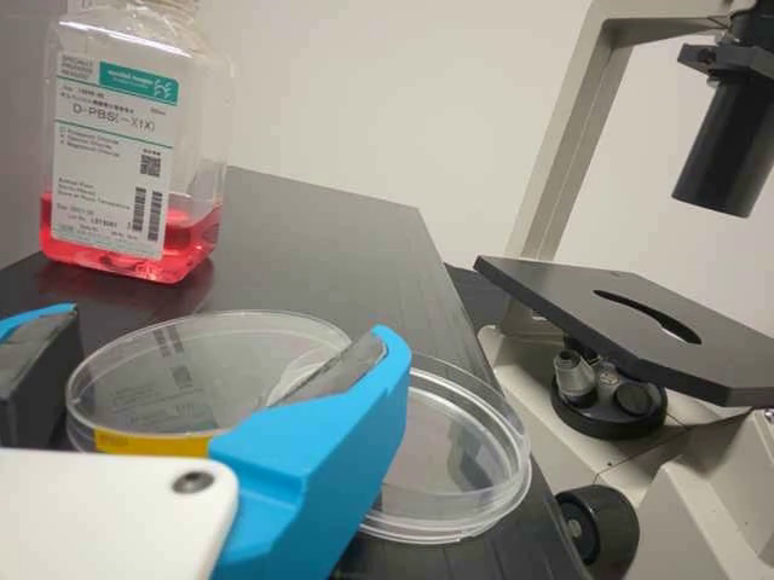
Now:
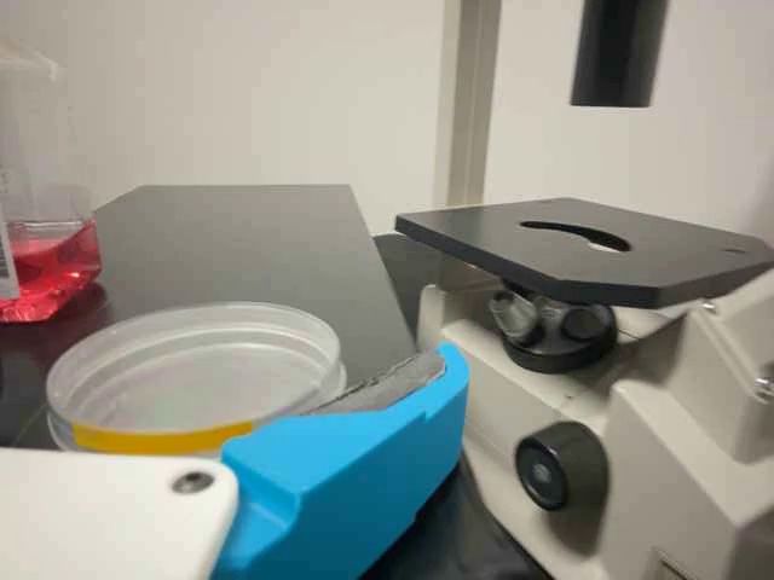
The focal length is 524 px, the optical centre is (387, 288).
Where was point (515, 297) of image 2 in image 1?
[580, 360]
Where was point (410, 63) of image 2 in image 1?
[494, 103]
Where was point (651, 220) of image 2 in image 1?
[715, 316]
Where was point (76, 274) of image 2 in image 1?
[199, 248]
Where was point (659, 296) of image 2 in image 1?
[728, 396]
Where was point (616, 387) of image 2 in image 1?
[664, 467]
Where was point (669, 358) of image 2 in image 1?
[721, 453]
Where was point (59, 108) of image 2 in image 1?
[227, 101]
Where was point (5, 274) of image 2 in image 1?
[154, 238]
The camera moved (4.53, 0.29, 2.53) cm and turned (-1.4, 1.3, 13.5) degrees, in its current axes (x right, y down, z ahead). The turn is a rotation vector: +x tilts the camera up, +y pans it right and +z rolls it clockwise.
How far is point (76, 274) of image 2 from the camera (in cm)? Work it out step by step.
Match in image 1: (199, 248)
Lens distortion: small
With the camera's turn undone = (199, 248) rotated by (1.4, -1.3, -13.5) degrees = (180, 282)
Parallax in x = 180 − 76 = 104 px
Pixels from centre = 180 − 387 = -207 px
Depth = (focal length × move right − pixels from centre × move ahead) ÷ parallax = (524 × 4.53 − (-207) × 2.53) ÷ 104 = (2373.72 − (-523.71)) ÷ 104 = 2897.43 ÷ 104 = 27.9 cm
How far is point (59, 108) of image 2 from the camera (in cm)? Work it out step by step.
Match in image 1: (227, 101)
Lens distortion: small
With the camera's turn undone = (227, 101) rotated by (1.4, -1.3, -13.5) degrees = (171, 130)
Parallax in x = 171 − 59 = 112 px
Pixels from centre = 171 − 387 = -216 px
Depth = (focal length × move right − pixels from centre × move ahead) ÷ parallax = (524 × 4.53 − (-216) × 2.53) ÷ 112 = (2373.72 − (-546.48)) ÷ 112 = 2920.2 ÷ 112 = 26.1 cm
